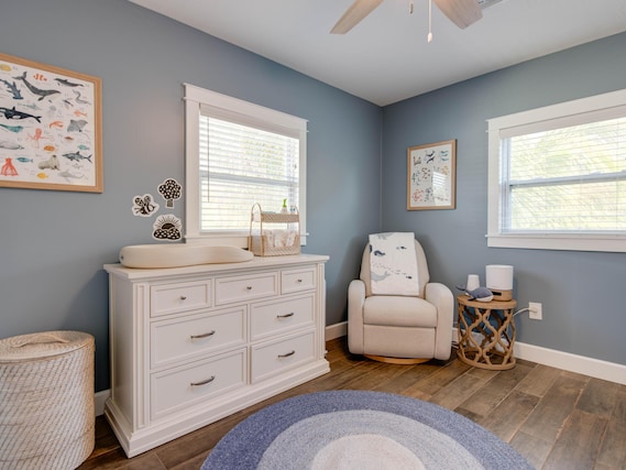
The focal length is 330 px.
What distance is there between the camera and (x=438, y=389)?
2.23m

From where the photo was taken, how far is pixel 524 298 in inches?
108

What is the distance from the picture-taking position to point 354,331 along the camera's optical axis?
2680 millimetres

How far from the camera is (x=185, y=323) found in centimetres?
180

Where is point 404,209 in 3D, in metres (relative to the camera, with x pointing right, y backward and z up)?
(0.99, -3.56, 0.28)

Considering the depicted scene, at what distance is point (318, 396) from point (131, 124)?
80.9 inches

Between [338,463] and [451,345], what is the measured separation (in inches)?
68.4

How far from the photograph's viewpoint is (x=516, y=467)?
147 centimetres

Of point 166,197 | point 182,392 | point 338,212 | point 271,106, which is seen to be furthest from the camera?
point 338,212

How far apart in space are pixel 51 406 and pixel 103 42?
193cm

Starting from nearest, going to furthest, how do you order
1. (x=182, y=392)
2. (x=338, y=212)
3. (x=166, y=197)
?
(x=182, y=392)
(x=166, y=197)
(x=338, y=212)

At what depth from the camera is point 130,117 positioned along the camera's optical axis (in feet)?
6.67

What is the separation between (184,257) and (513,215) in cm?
266

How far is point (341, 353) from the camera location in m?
2.89

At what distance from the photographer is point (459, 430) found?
5.67ft

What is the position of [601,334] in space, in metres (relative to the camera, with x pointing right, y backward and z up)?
(2.11, -2.39, -0.72)

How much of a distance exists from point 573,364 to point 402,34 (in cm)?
277

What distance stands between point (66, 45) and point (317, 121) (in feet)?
6.18

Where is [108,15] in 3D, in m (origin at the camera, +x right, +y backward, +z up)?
(-1.20, -1.94, 1.28)

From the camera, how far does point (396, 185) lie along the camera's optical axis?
3.63 meters

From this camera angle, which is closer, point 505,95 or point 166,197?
point 166,197

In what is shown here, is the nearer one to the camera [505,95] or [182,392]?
[182,392]

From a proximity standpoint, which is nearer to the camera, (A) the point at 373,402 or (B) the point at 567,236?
(A) the point at 373,402
